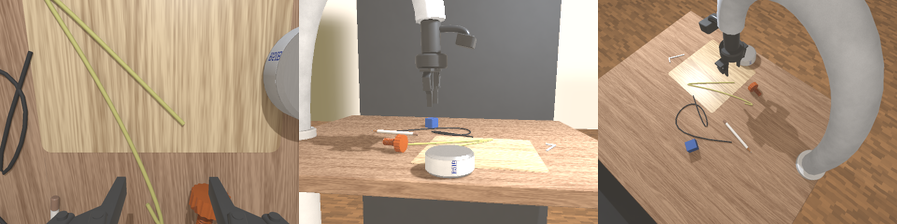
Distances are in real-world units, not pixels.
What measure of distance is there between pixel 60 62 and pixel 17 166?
123 mm

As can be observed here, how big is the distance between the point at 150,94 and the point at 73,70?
78mm

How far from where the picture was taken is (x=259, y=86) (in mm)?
211

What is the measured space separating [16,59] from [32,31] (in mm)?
33

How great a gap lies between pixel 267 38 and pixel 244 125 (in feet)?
0.270

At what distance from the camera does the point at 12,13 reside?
22.1 centimetres

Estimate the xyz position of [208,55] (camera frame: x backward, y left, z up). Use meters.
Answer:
(-0.210, -0.055, 0.053)

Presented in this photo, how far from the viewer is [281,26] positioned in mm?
198

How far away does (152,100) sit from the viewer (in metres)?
0.224

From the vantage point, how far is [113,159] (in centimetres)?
24.1

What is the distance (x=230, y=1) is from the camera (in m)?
0.199

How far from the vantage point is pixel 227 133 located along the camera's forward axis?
0.732ft

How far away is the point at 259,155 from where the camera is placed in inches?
8.84

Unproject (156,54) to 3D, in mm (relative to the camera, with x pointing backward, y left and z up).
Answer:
(-215, -7, 53)

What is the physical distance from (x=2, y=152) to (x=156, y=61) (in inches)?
7.33

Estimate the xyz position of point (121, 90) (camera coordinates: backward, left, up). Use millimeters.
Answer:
(-225, 27, 21)

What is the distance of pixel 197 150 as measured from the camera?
230 millimetres
